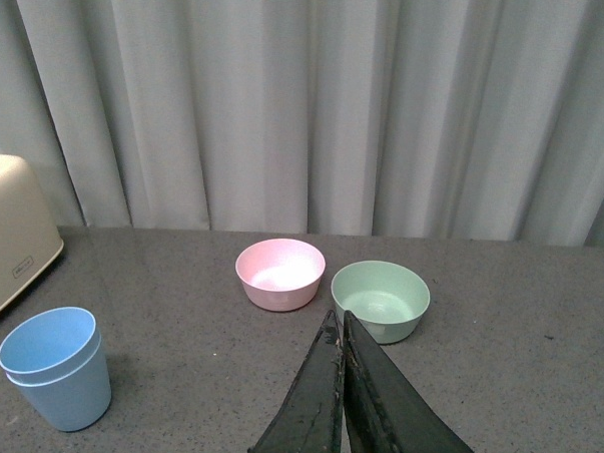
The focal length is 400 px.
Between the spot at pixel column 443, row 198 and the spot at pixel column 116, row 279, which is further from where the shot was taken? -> the spot at pixel column 443, row 198
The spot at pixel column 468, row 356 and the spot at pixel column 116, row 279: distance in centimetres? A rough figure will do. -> 48 cm
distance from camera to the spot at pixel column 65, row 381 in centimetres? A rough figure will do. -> 32 cm
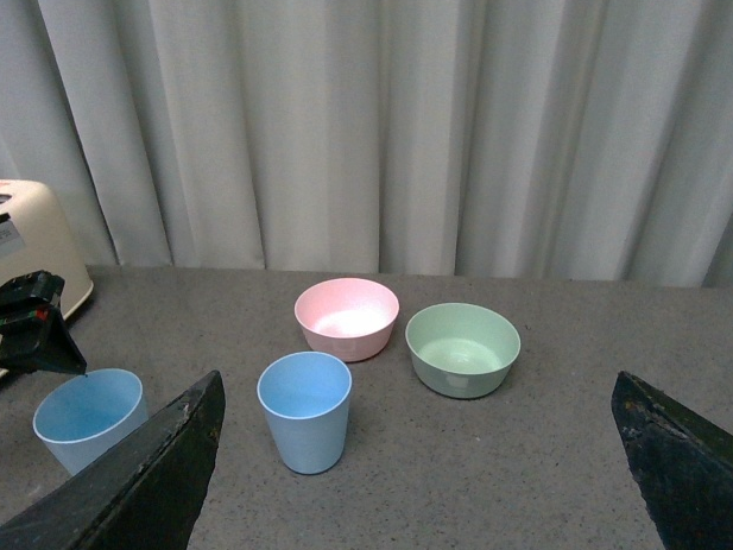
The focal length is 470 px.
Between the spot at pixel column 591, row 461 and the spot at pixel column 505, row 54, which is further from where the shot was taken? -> the spot at pixel column 505, row 54
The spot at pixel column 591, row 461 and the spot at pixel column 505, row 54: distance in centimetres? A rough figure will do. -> 47 cm
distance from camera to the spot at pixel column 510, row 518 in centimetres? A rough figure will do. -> 37 cm
